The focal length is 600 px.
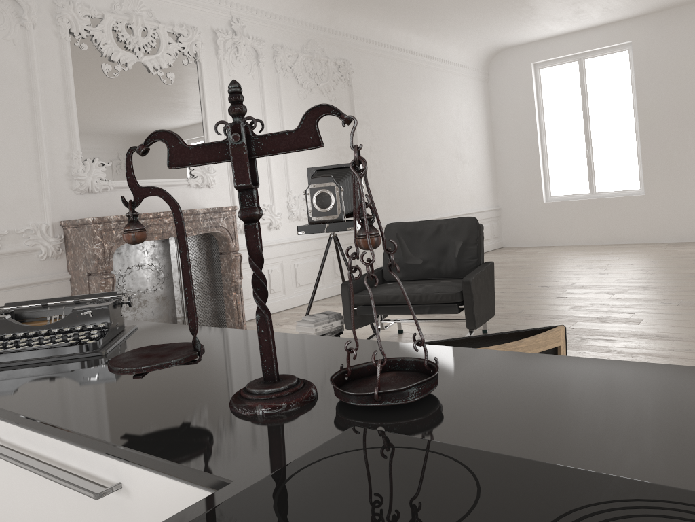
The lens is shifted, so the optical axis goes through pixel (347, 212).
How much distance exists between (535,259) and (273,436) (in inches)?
361

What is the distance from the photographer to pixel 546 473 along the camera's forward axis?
58 cm

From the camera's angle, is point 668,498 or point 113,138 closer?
point 668,498

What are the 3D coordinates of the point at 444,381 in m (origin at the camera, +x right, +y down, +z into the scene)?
(0.15, 0.26, 0.91)

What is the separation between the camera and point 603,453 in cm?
62

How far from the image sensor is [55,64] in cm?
499

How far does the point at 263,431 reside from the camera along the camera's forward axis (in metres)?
0.78

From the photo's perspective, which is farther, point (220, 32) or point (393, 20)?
point (393, 20)

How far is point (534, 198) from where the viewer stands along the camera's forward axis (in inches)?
449

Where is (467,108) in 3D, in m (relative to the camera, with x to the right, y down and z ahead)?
(2.22, -1.92, 11.03)

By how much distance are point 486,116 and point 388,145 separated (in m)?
3.58

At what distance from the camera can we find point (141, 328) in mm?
1611

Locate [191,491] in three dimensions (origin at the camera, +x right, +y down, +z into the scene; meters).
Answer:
(-0.18, 0.32, 0.69)

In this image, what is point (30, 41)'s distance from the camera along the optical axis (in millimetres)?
4817

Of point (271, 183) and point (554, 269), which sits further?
point (554, 269)

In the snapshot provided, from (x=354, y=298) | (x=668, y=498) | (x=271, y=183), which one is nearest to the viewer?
(x=668, y=498)

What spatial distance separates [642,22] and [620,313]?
6.87 metres

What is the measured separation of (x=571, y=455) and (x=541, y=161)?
446 inches

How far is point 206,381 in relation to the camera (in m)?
1.04

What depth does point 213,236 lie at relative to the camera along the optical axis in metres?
5.89

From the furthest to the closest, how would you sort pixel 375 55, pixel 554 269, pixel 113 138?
pixel 375 55 → pixel 554 269 → pixel 113 138

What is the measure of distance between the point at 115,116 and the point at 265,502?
17.5ft

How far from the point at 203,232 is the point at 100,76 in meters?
1.64
